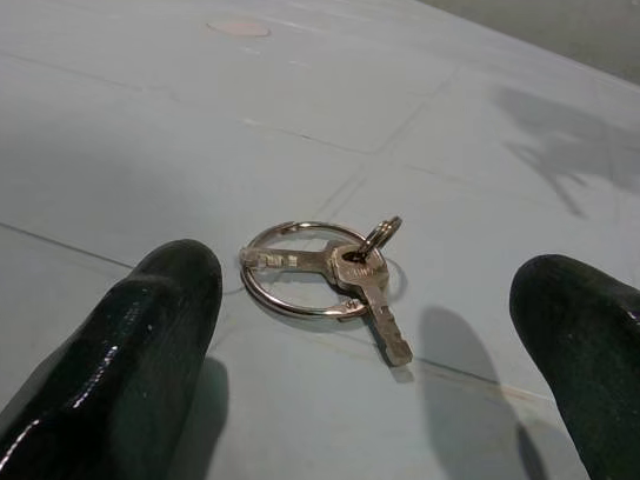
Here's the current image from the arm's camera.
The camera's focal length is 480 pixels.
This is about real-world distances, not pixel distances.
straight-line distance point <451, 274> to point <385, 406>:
0.055 metres
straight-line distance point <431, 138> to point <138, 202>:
0.148 metres
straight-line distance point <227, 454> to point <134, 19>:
0.316 metres
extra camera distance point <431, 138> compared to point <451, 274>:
0.092 metres
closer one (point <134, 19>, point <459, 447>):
point <459, 447>
